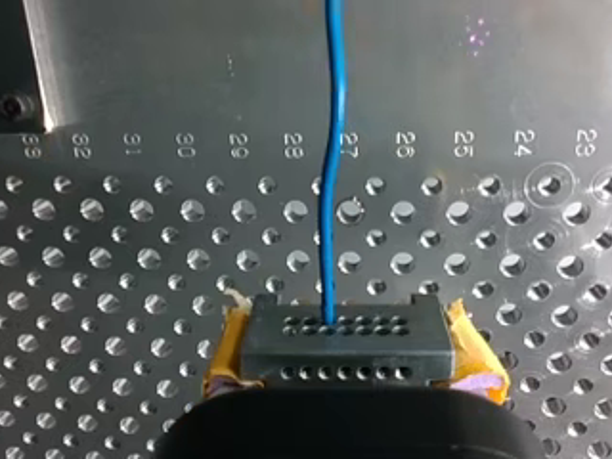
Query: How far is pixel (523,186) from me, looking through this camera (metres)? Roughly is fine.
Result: 0.20 metres.
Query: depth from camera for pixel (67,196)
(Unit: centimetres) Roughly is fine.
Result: 23 centimetres.
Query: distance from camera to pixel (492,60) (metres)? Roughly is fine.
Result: 0.19 metres.
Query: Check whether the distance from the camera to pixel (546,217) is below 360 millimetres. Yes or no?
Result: Yes.
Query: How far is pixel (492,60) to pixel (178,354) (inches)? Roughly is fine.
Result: 7 inches.
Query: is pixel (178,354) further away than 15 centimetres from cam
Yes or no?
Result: Yes.
